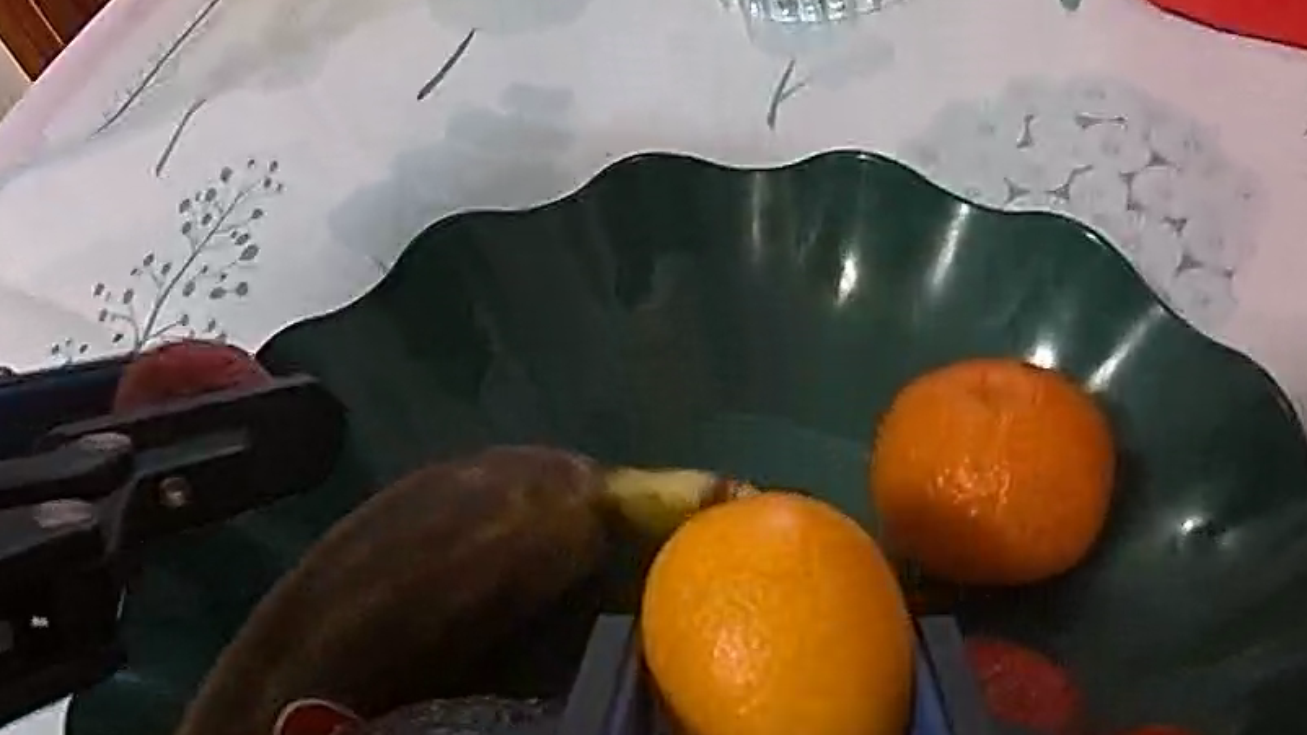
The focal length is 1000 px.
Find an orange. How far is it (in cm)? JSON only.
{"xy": [778, 644], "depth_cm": 10.3}
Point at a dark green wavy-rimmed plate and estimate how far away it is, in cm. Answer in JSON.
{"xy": [1242, 569], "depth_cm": 15.2}
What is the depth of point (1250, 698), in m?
0.143
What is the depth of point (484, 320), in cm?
20.9
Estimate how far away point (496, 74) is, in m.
0.284
